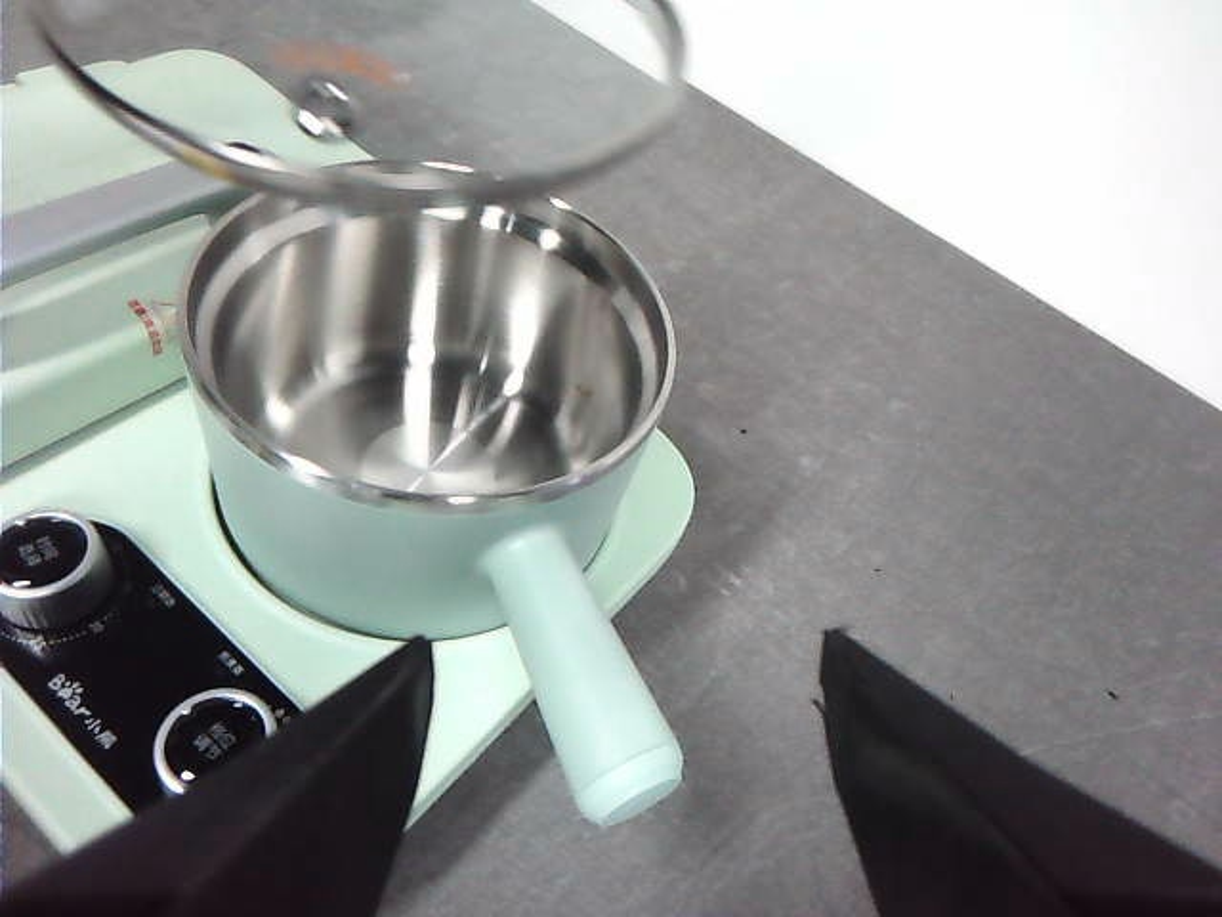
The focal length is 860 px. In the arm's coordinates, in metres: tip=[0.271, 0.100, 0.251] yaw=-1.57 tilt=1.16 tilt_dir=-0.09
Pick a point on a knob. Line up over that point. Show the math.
Knob: at (58, 572)
Spot straight below the gripper: below the image
Gap right in the image ≈ -0.149 m
Gap up in the image ≈ 0.095 m
Image right, in the arm's axes = (cos(yaw), sin(yaw)) = (cos(-1.57), sin(-1.57)) = (0.001, -1.000)
Image up, in the arm's axes = (-sin(yaw), cos(yaw)) = (1.000, 0.001)
Move = gap right · image right + gap up · image up = -0.149 · (0.001, -1.000) + 0.095 · (1.000, 0.001) = (0.095, 0.149) m
Target = tip + move = (0.271, 0.100) + (0.095, 0.149) = (0.366, 0.249) m
Length of the move = √(0.095² + 0.149²) = 0.177 m
Lined up before the move (within 0.02 m)? 0.177 ≥ 0.02, so no
